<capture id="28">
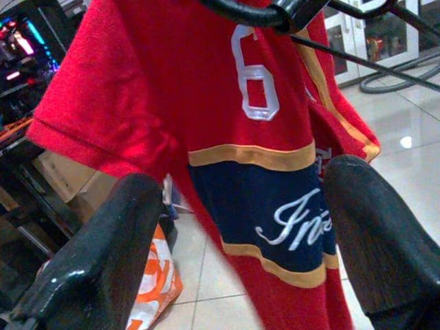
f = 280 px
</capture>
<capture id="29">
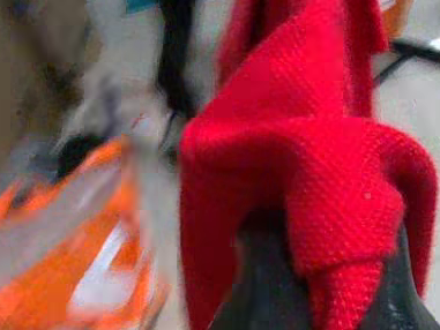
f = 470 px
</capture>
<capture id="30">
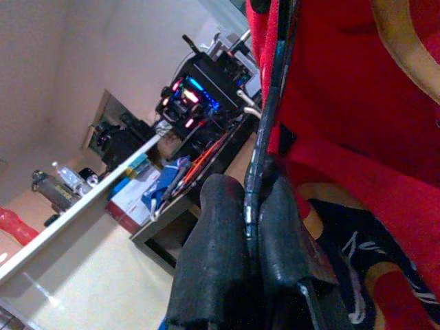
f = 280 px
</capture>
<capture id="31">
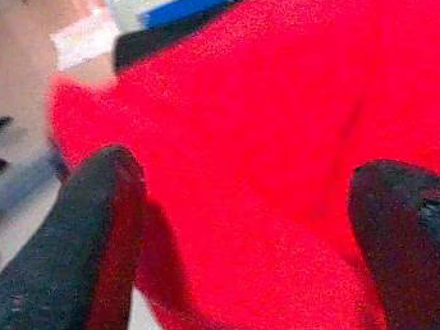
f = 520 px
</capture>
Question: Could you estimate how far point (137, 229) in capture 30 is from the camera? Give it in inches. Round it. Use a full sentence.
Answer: The range from the camera to point (137, 229) in capture 30 is 54 inches.

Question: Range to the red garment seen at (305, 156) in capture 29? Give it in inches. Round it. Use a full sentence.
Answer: The photo places the red garment seen at (305, 156) in capture 29 at a depth of 3 inches.

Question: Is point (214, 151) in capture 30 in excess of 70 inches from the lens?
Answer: No

